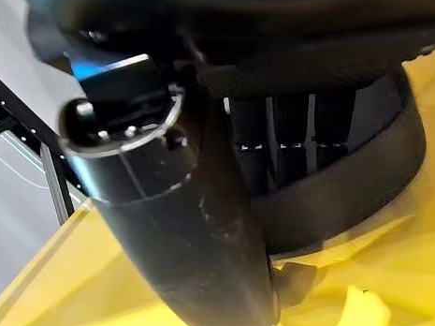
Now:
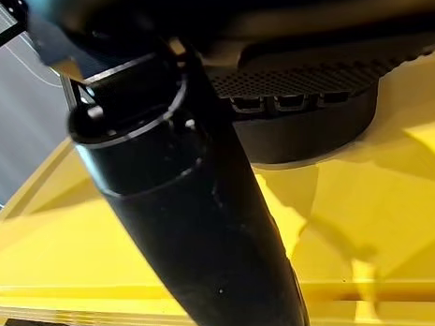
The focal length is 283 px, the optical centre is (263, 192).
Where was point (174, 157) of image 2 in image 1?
on the gripper
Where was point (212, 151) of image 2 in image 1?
on the gripper
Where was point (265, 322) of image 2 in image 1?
on the gripper
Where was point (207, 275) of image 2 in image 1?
on the gripper
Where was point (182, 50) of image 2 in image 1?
on the gripper
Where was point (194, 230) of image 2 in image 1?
on the gripper
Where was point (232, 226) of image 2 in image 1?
on the gripper
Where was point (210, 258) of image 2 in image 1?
on the gripper
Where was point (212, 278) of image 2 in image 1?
on the gripper
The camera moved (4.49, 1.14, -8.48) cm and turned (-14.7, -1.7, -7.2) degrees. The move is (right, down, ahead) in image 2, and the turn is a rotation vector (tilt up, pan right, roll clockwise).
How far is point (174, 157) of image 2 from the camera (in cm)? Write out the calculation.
Match in image 1: it moves with the camera, so can't triangulate
Estimated depth ~ 4.8 cm
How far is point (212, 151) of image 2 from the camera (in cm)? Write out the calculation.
Match in image 1: it moves with the camera, so can't triangulate
Estimated depth ~ 5.2 cm
